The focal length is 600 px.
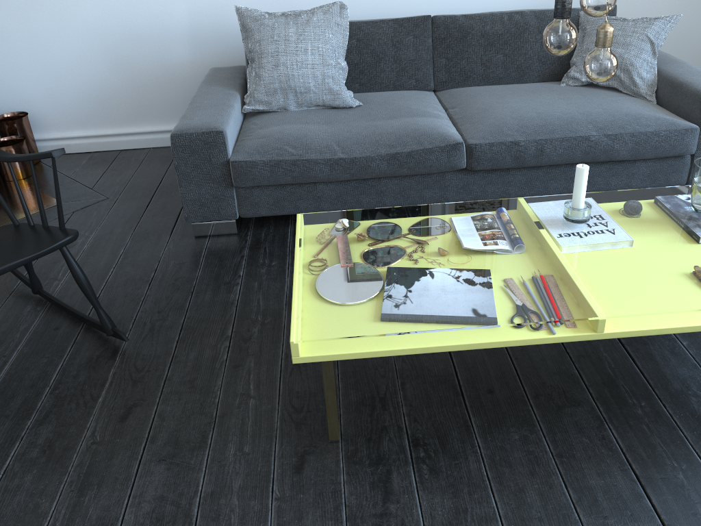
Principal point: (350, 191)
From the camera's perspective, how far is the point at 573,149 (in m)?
2.43

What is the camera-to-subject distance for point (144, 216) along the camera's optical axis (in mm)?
2780

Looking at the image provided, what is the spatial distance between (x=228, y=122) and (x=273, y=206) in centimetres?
39

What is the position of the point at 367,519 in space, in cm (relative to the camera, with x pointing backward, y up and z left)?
(-137, -74, -4)

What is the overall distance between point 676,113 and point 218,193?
1998 mm

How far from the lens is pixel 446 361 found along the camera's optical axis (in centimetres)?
182

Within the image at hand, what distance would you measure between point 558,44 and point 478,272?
34.9ft

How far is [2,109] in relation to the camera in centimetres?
345

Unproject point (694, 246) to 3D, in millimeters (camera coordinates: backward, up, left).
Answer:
(-10471, -957, -5975)

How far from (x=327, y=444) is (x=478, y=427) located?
400mm

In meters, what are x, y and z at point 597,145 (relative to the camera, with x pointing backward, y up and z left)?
(-2.44, 0.18, -1.00)

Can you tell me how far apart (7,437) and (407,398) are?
1101mm

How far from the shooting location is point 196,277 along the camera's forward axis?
2.30 m

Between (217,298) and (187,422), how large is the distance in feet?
1.87

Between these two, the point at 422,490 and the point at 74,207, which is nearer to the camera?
the point at 422,490

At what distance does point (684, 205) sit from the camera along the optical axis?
10.9m

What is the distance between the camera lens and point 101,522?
1400mm

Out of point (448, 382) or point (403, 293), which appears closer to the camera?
point (448, 382)

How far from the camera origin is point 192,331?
2011mm

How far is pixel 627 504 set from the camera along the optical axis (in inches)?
54.0

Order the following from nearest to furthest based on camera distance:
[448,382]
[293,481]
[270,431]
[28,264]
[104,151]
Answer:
[293,481], [270,431], [448,382], [28,264], [104,151]

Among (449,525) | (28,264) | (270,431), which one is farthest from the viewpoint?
(28,264)

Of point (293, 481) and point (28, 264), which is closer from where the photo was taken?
point (293, 481)
